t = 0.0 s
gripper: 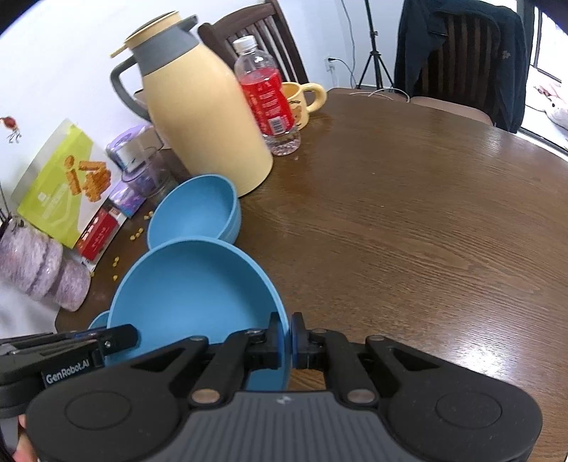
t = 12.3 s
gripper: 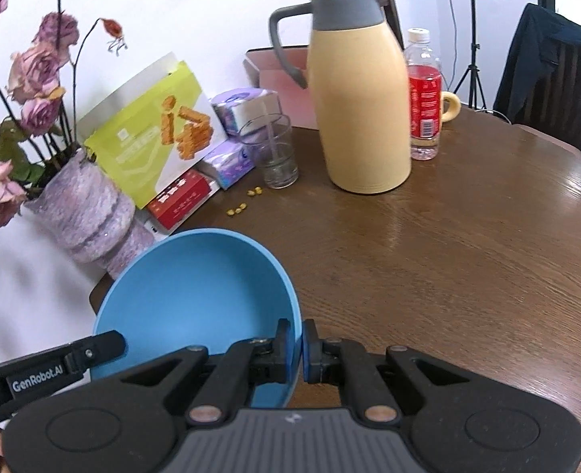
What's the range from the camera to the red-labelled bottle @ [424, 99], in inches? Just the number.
14.7
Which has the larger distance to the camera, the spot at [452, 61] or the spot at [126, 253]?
spot at [452, 61]
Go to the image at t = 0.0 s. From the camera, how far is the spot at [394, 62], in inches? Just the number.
45.4
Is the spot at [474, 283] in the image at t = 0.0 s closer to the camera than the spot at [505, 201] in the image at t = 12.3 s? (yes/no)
yes
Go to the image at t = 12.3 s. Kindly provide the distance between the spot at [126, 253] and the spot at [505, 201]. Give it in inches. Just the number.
23.8
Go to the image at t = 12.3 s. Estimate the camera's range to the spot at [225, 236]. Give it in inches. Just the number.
6.8
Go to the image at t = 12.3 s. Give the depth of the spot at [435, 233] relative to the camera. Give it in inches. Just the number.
14.8
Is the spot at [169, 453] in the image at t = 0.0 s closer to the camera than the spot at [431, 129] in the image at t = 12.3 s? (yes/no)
yes
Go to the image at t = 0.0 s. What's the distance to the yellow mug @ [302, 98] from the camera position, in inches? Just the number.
17.2
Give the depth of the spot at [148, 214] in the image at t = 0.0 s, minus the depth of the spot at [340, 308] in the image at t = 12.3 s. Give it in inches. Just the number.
5.6
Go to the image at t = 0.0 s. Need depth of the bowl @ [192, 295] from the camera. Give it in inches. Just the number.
7.5
